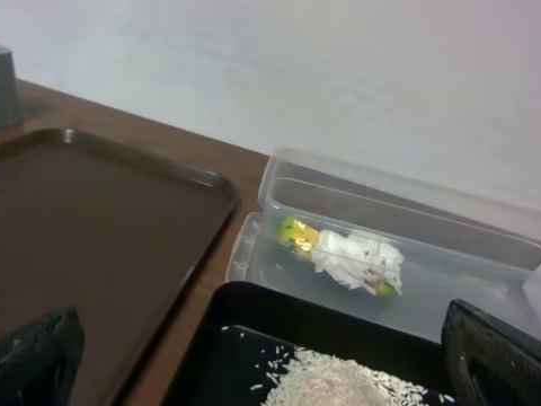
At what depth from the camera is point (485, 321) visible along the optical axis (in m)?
0.079

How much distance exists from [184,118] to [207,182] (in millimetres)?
204

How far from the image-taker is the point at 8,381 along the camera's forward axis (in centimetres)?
6.9

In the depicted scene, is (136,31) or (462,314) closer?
(462,314)

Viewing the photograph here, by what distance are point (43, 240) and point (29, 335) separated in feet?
0.990

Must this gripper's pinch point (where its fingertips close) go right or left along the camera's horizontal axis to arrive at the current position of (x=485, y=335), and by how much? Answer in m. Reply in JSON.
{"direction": "right", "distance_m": 0.049}

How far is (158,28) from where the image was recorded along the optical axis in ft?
1.893

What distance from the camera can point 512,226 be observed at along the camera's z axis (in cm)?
58.5

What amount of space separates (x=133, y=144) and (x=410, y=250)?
0.416m

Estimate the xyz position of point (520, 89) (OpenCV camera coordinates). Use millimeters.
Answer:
(335, -153, 502)

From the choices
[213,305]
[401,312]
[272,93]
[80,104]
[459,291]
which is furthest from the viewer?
[80,104]

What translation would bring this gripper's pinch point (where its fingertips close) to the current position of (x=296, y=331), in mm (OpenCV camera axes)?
(25, 69, 202)

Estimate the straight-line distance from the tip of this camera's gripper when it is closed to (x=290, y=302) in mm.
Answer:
201

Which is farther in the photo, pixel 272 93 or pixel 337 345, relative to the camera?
pixel 272 93

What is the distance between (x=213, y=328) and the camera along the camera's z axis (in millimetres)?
288

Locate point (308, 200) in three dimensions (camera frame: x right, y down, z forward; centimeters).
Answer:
(4.0, -0.3, 39.9)

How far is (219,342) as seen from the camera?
0.287m

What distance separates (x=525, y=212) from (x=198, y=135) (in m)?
0.534

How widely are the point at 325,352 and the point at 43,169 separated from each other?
0.383m

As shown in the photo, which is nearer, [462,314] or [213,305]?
[462,314]

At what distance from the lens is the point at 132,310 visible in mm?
291

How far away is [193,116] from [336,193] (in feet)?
1.113

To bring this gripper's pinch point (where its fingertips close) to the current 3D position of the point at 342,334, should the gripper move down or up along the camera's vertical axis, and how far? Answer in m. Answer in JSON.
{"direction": "down", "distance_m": 0.069}

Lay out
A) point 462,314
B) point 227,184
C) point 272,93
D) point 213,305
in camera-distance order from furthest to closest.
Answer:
point 272,93, point 227,184, point 213,305, point 462,314

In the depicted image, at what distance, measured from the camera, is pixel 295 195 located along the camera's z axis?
15.54 inches

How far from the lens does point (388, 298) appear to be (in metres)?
0.364

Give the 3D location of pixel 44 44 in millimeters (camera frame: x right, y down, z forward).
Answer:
(-408, -286, 636)
